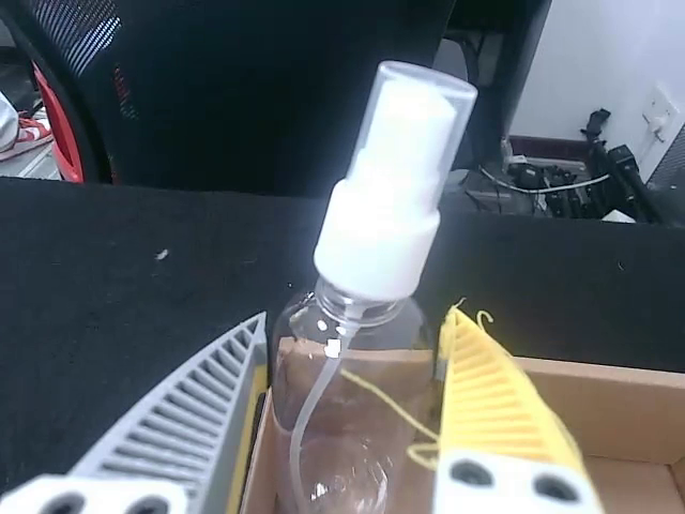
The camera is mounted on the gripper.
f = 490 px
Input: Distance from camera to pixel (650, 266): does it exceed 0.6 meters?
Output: No.
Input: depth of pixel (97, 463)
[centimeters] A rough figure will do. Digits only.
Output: 8
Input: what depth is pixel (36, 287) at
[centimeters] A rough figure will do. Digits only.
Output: 26
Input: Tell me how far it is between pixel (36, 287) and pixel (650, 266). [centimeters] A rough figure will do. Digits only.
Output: 34
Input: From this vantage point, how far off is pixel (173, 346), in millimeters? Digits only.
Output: 231
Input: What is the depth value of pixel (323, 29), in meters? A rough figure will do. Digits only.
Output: 0.40
